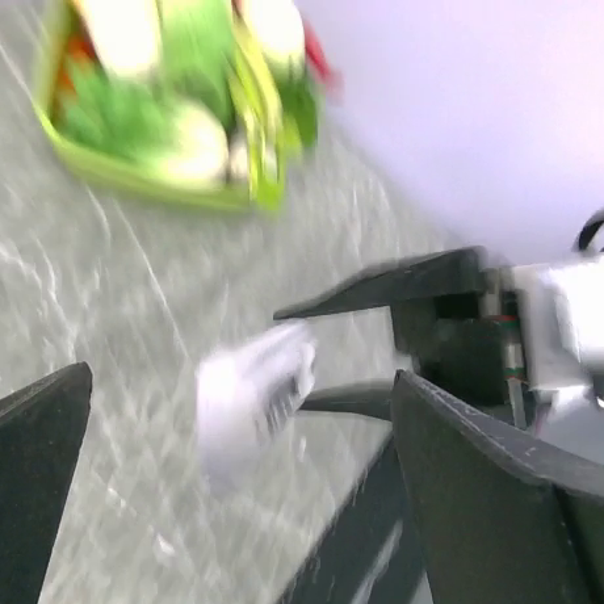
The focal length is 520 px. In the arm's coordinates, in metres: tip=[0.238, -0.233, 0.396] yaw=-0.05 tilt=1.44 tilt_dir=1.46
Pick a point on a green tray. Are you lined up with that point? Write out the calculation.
Green tray: at (100, 170)
Spot straight below the gripper: (85, 545)
Error right in the picture ≈ -0.058 m (measured in the arm's xy plane; from this camera angle, the point appears right of the landing spot)
Error up in the picture ≈ 0.337 m
Picture right, in the arm's axes = (cos(yaw), sin(yaw)) = (cos(-0.05), sin(-0.05)) = (0.999, -0.050)
Picture up, in the arm's axes = (-sin(yaw), cos(yaw)) = (0.050, 0.999)
Move = error right × picture right + error up × picture up = -0.058 × (0.999, -0.050) + 0.337 × (0.050, 0.999) = (-0.041, 0.340) m
Goal = tip + move = (0.238, -0.233) + (-0.041, 0.340) = (0.197, 0.107) m
Length of the move = √((-0.041)² + 0.340²) = 0.342 m
Lined up (within 0.02 m)? 0.342 ≥ 0.02, so no
